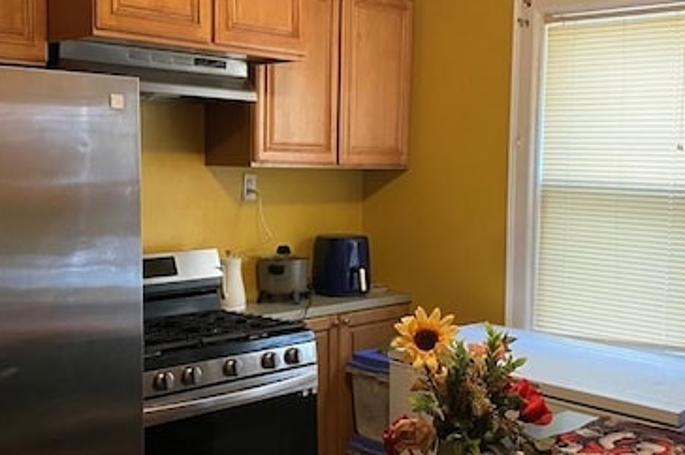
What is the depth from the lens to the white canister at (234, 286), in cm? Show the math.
Opposite edges: (231, 253), (235, 311)
True size parallel to the image plane ≈ 23.7 cm
Size in the image = sqrt((235 - 231)^2 + (311 - 253)^2) = 58 px
Focal length ≈ 880 px
Distance from the camera = focal length * true size / size in the image = 880 * 23.7 / 58 = 359.6 cm
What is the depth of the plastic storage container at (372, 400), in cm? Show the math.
Opposite edges: (368, 348), (369, 439)
True size parallel to the image plane ≈ 37.5 cm
Size in the image = sqrt((369 - 368)^2 + (439 - 348)^2) = 91 px
Distance from the camera = focal length * true size / size in the image = 880 * 37.5 / 91 = 362.6 cm
